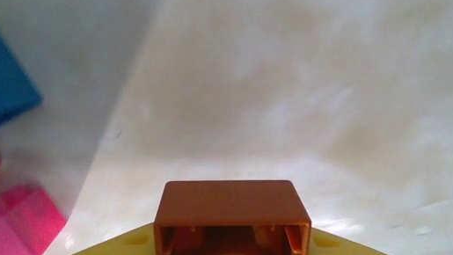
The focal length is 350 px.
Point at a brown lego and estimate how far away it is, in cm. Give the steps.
Location: (232, 238)
Endpoints: (157, 253), (307, 253)
Apparent size = 307 - 157 = 150 px
Real size ≈ 3.1 cm
Depth = focal length · real size / apparent size = 350 · 3.1 / 150 = 7.2 cm
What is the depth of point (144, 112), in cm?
14.4
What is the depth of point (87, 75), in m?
0.139
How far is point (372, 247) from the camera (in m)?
0.166
